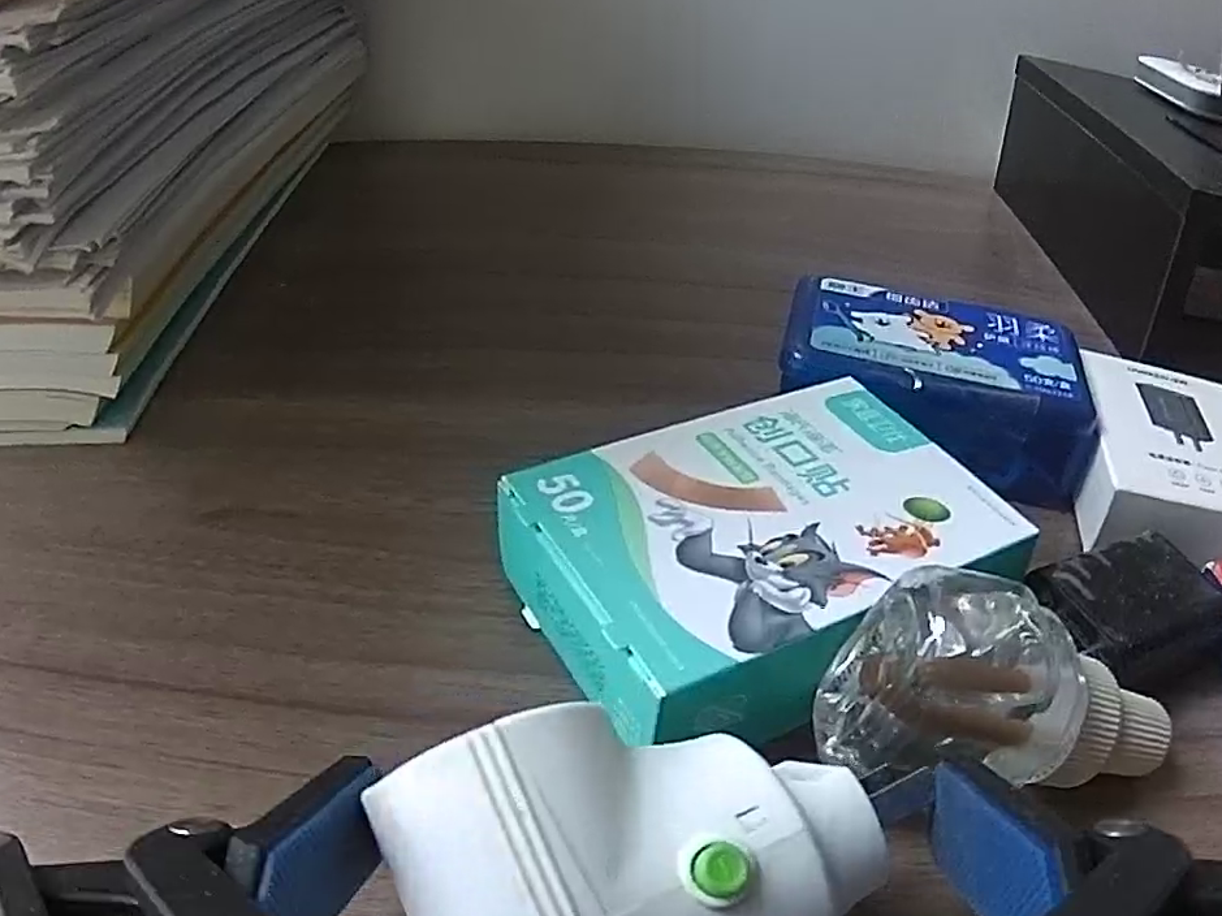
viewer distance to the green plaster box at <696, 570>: 18.6 centimetres
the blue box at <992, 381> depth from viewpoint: 24.7 centimetres
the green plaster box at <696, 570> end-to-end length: 10.5 centimetres
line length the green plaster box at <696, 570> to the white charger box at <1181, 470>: 14.3 centimetres
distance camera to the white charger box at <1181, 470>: 23.3 centimetres
